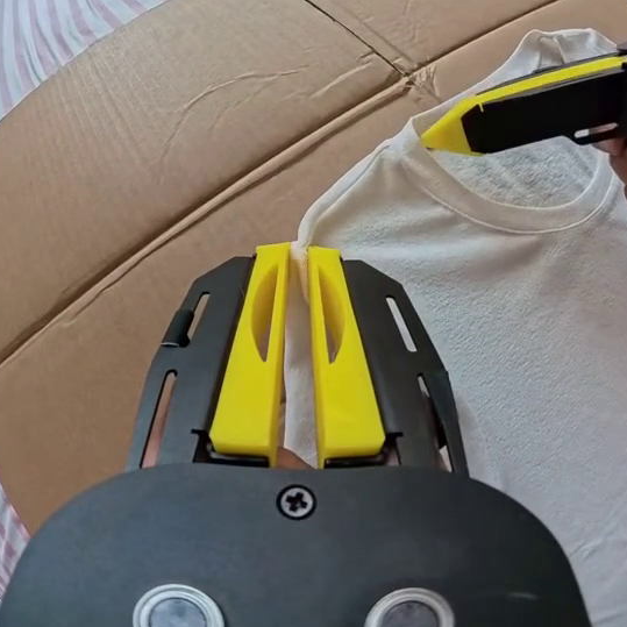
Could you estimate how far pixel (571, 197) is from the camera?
0.262 m
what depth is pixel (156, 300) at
0.261 m
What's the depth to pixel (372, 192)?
0.253 m
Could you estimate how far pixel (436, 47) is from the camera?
0.283 m
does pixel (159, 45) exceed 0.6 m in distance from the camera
no
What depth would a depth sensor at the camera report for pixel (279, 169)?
0.269 m
